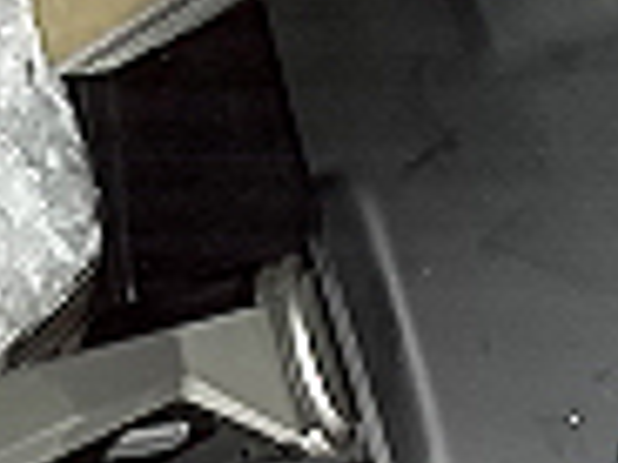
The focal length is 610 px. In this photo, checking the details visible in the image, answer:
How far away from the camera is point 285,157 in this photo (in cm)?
45.4

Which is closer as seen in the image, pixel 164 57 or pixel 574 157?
pixel 574 157

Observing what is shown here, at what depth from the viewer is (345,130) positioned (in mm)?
442

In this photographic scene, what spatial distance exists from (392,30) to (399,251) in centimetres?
16.0

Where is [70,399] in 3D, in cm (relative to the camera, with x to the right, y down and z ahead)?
(-8.4, 6.0, 20.7)

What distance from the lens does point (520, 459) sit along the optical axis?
0.390m

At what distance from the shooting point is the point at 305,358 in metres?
0.357

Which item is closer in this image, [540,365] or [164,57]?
[540,365]

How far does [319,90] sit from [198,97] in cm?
10.7

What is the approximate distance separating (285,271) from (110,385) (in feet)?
0.532

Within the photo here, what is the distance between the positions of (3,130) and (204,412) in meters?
0.179

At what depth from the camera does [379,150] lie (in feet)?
1.419

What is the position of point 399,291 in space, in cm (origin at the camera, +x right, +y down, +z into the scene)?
(5.8, 4.0, 41.4)

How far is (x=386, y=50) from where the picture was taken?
44.1 cm

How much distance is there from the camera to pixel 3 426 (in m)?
0.178

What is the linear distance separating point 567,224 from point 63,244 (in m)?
0.299

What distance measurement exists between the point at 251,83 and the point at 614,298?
0.940 feet

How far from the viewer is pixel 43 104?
1.012 feet

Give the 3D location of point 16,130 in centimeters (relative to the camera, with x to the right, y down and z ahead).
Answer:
(-15.4, -5.3, 30.2)

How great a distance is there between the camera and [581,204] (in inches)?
15.46
